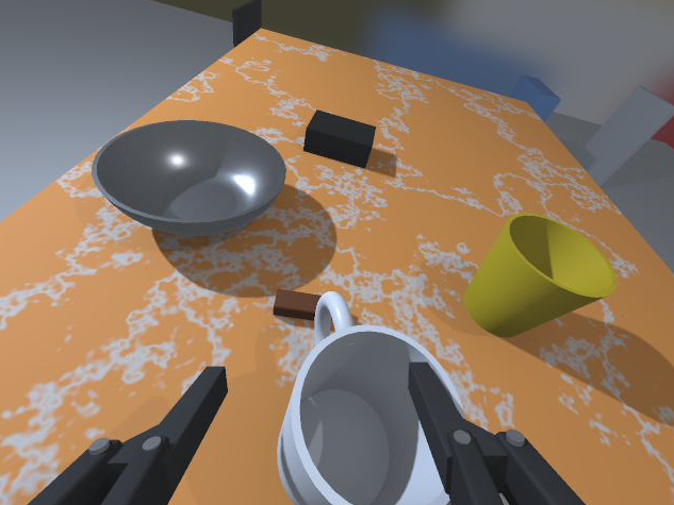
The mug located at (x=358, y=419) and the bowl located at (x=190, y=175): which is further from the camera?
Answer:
bowl
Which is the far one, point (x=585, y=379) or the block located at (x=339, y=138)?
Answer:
block located at (x=339, y=138)
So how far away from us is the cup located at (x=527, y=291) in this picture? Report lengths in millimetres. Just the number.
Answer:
199
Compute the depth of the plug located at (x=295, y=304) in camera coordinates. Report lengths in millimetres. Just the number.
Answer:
212
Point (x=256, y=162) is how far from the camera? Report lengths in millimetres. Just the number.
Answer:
295
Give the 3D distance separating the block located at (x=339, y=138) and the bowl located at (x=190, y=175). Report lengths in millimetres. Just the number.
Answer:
170
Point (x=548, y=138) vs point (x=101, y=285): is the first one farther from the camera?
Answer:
yes
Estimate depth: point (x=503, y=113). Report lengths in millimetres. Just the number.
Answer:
642
